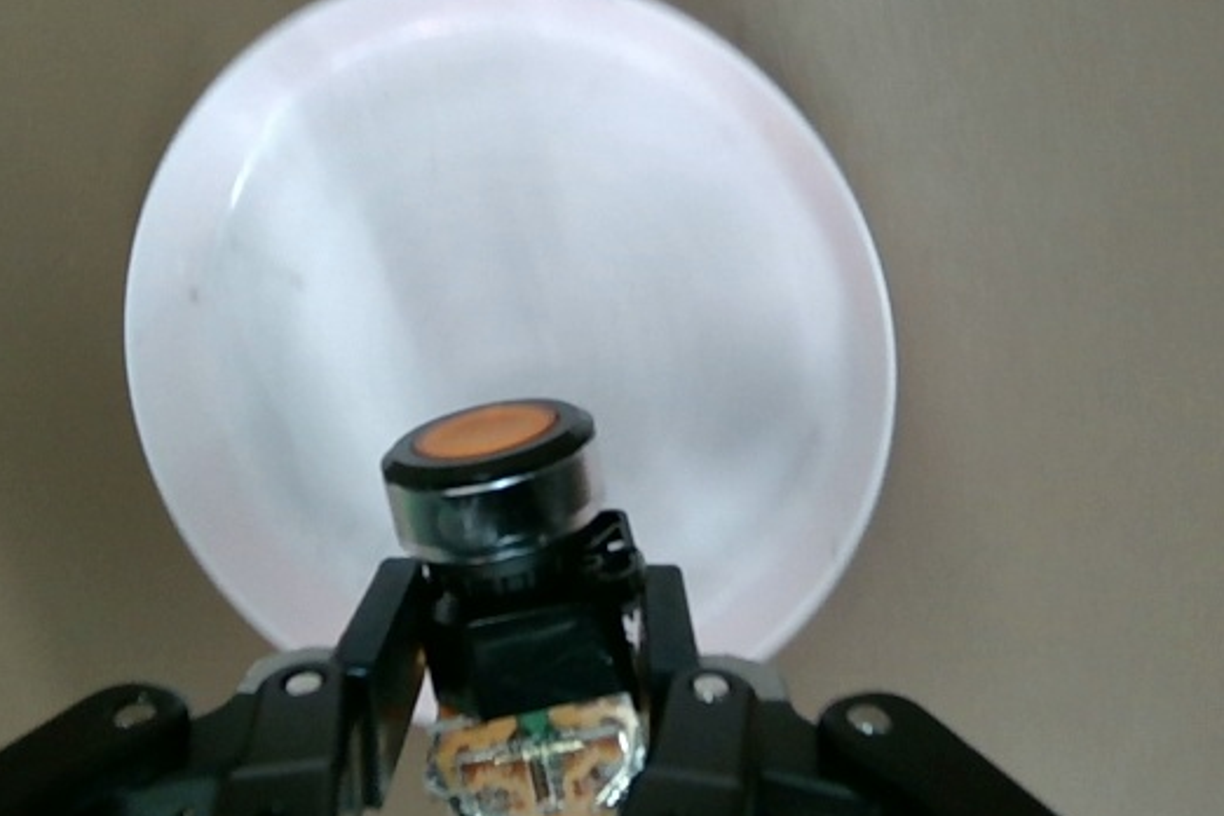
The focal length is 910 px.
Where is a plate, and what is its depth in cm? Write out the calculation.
Position in the image: (474, 184)
Edge pixels: (127, 300), (887, 315)
Size in the image = √((887 - 127)² + (315 - 300)²) = 760 px
Actual size ≈ 18.3 cm
Depth = focal length × actual size / size in the image = 910 × 18.3 / 760 = 21.9 cm
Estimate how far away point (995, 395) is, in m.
0.212
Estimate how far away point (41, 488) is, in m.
0.259
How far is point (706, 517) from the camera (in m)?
0.219
